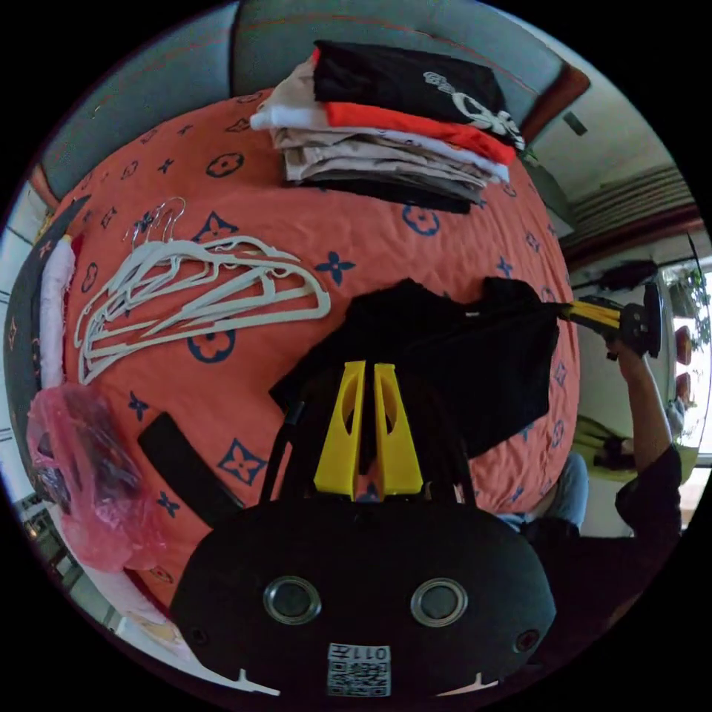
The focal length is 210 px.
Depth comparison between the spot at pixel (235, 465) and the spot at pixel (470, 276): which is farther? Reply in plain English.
Probably the spot at pixel (470, 276).

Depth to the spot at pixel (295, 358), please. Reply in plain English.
Estimated at 23.6 centimeters.

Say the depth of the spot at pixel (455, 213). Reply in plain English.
Roughly 29.9 centimeters.

